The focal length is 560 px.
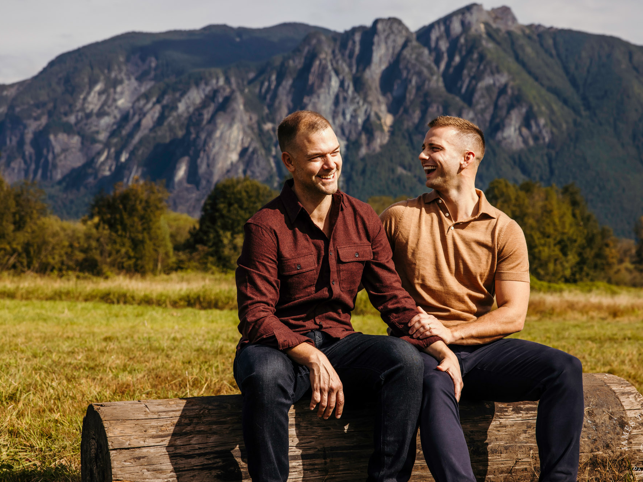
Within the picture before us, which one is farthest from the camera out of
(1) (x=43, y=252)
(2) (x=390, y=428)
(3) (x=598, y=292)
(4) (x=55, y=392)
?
(3) (x=598, y=292)

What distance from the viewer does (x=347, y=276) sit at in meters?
3.31

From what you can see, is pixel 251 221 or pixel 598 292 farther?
pixel 598 292

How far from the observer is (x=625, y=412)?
3496mm

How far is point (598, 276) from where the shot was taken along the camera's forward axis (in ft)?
214

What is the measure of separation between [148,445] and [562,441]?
7.01ft

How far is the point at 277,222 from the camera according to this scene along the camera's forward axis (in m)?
3.23

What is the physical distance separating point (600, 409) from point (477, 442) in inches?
35.6

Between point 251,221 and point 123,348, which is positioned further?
point 123,348

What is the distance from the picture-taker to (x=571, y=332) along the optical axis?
41.9ft

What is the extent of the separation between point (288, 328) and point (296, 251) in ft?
1.44

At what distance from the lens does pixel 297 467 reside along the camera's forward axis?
2931 mm

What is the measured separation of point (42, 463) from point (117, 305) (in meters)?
11.5

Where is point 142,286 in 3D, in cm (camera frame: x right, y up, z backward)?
(-531, -136, -1677)

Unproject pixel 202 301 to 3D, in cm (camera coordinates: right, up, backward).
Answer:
(-339, -172, -1611)

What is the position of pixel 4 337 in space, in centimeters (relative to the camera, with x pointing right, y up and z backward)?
(-465, -141, -834)

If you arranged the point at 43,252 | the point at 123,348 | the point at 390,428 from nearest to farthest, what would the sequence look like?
the point at 390,428, the point at 123,348, the point at 43,252

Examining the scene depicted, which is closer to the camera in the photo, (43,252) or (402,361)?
(402,361)

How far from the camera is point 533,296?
70.6 feet

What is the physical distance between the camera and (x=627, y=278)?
213ft

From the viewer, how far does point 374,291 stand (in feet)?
11.4

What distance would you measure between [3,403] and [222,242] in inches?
1337

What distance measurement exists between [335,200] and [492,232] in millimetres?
1119
